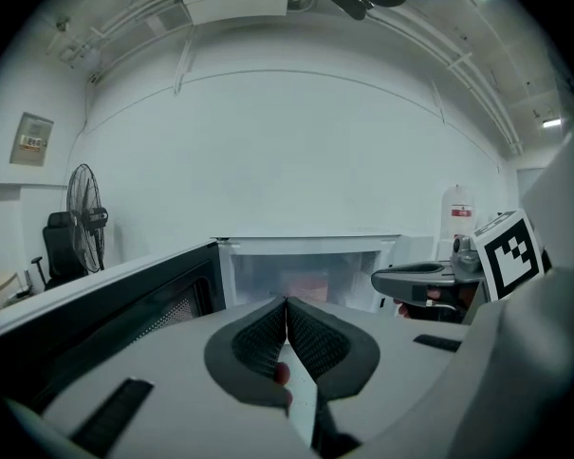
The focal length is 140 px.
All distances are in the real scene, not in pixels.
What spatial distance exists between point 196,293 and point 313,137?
48.5 centimetres

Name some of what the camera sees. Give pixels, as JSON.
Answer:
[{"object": "reddish cup", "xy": [306, 289]}]

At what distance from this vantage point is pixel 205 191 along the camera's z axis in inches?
16.06

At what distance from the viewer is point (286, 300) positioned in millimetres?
100

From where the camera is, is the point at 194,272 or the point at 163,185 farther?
the point at 163,185

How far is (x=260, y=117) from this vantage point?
0.382m

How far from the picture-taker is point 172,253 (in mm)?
116

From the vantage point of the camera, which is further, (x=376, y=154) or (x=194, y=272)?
(x=376, y=154)

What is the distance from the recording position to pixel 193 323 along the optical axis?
61 millimetres

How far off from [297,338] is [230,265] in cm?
16.4

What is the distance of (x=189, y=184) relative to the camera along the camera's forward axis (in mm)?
402

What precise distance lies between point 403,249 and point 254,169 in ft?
1.391

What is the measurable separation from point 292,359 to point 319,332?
0.839 ft

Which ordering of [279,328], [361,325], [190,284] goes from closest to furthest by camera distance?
[361,325], [279,328], [190,284]

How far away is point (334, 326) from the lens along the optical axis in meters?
0.064

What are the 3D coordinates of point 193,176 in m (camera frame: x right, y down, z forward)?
(-0.306, -0.172, 0.399)

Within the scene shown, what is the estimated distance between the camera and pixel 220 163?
398mm

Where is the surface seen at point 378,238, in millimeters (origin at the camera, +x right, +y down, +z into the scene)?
(164, 17, 235)
